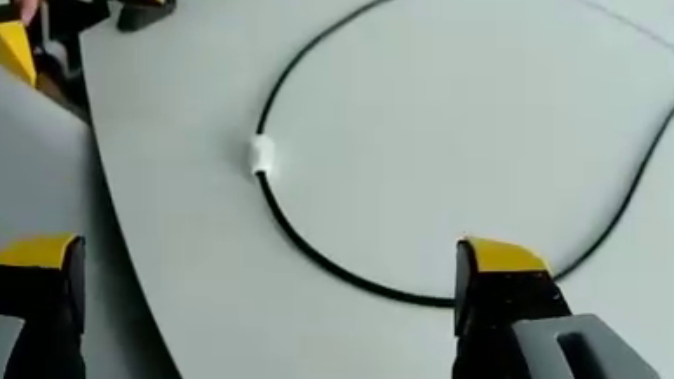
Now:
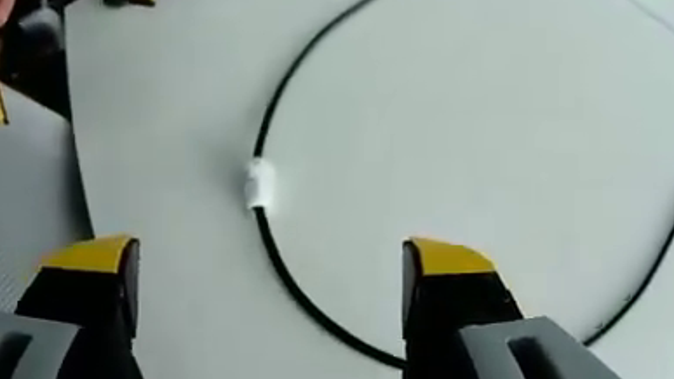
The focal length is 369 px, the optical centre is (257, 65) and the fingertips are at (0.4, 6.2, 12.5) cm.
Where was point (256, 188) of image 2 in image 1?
[258, 157]
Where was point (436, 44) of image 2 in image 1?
[411, 47]
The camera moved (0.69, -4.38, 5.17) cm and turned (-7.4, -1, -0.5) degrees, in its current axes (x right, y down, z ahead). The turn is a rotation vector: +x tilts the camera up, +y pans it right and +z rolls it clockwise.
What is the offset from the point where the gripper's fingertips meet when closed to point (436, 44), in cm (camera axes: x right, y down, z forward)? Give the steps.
In image 1: (411, 47)
Lens distortion: large, but it mostly cancels out here
Without the rotation = (411, 47) rotated by (7.4, 1, 0.5) degrees = (421, 0)
Shift in y = 0 − 44 = -44 px
Pixels from centre = 0 − 65 = -65 px
Depth = (focal length × move down − pixels from centre × move ahead) ÷ shift = (369 × (-4.38) − (-65) × 5.17) ÷ (-44) = (-1616.22 − (-336.05)) ÷ (-44) = -1280.17 ÷ (-44) = 29.1 cm
Right of the camera ≈ 15.4 cm
Down from the camera ≈ -1.8 cm
From the fingertips = (right, down, depth) − fingertips = (15.4, -1.8, 29.1) − (0.4, 6.2, 12.5) = (15.0, -8.0, 16.6) cm
Would the fingertips close on that exact spot? no
